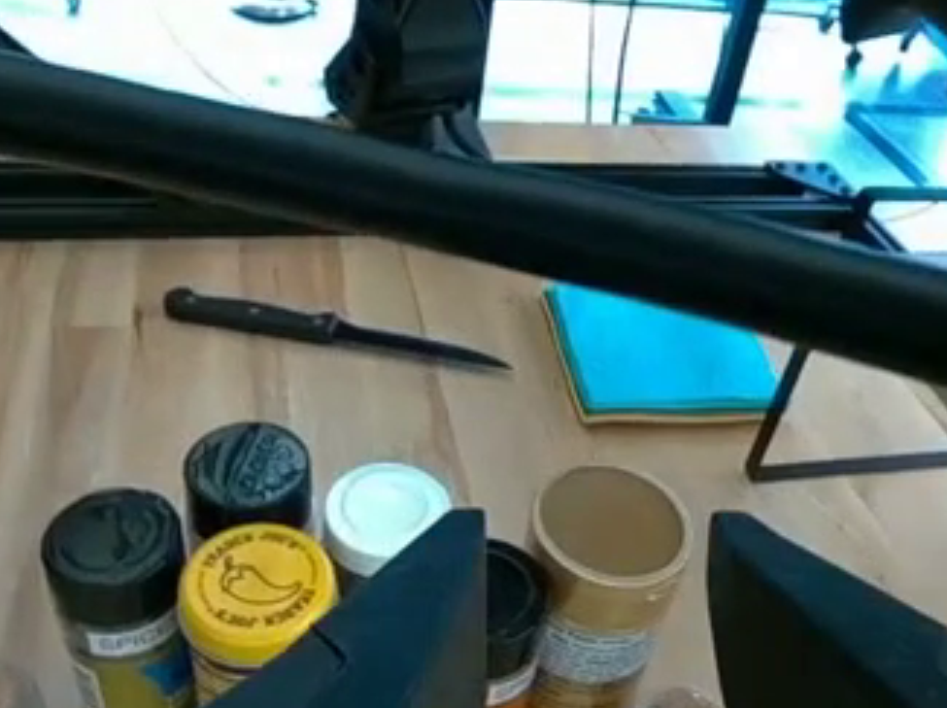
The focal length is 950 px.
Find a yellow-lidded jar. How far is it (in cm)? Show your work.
Pixel: (257, 590)
Edge pixels: (188, 635), (318, 546)
Apparent size = √((318 - 188)² + (635 - 546)²) = 158 px
Physical size ≈ 4.8 cm
Distance = focal length × physical size / apparent size = 950 × 4.8 / 158 = 28.9 cm
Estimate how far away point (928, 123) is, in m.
3.259
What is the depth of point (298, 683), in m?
0.066
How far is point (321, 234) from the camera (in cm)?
66.1
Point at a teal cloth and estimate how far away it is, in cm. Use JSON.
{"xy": [659, 365], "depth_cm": 57.1}
